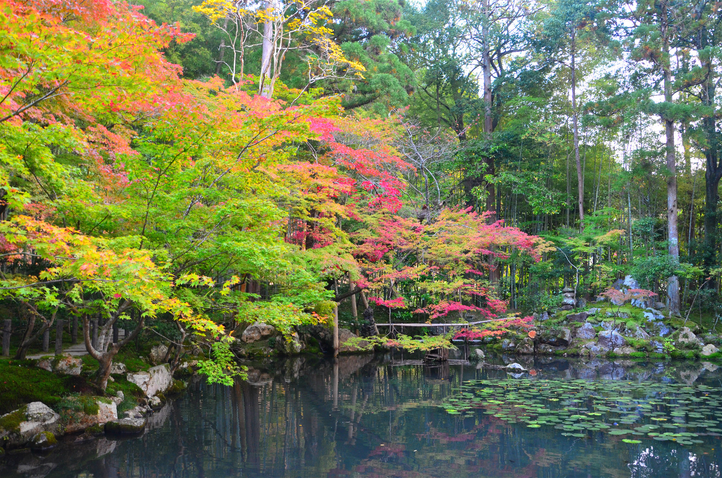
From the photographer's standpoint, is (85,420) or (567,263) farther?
(567,263)

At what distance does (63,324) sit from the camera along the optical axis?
8.16 m

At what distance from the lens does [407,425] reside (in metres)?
6.19

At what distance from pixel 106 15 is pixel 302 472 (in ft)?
21.7

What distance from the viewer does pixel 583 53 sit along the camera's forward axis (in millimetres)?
16859

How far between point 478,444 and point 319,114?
440 centimetres

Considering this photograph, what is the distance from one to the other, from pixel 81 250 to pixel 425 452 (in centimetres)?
402

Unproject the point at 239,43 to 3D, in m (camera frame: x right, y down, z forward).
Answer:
(-4.10, -6.60, 15.27)

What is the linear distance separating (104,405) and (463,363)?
8.88 m

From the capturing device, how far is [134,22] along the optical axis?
393 cm

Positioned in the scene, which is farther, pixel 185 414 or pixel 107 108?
pixel 185 414

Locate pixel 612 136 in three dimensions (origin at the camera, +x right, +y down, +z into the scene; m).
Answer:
(9.52, -3.86, 17.09)

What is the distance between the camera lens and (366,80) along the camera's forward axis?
13.0 m

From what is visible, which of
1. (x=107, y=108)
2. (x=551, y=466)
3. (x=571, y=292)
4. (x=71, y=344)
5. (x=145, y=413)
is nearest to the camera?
(x=551, y=466)

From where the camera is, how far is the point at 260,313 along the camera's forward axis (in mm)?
6246

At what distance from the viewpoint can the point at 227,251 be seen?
5.86 m

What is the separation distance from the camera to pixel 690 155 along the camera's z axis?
17188 millimetres

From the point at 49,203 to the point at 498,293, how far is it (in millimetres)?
13603

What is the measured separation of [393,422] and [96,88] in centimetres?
536

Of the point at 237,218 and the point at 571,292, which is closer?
the point at 237,218

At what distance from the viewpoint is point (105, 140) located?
22.1ft

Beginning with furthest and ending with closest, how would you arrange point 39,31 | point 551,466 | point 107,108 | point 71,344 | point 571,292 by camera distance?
point 571,292, point 71,344, point 107,108, point 551,466, point 39,31

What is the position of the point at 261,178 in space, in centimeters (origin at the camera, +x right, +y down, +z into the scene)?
(-152, -93, 691)
